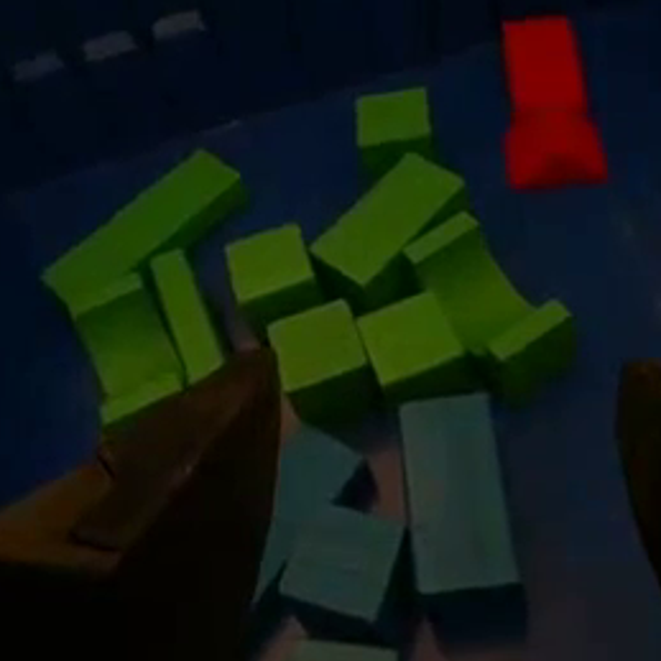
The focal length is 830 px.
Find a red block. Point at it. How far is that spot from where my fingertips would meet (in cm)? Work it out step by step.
Where the fingertips would meet: at (435, 386), depth ~ 10.9 cm
Red block: at (552, 141), depth ~ 34.5 cm
Forward = object depth - fingertip depth = 34.5 - 10.9 = 23.6 cm
Right of the fingertips ~ 7.2 cm
Down from the fingertips ~ -6.2 cm
Distance = sqrt(forward**2 + right**2 + down**2) = sqrt(23.6**2 + 7.2**2 + (-6.2)**2) = 25.4 cm
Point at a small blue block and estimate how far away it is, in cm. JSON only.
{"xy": [320, 463], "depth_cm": 26.6}
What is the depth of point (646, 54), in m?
0.388
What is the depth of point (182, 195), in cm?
36.0
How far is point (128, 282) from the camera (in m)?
0.316
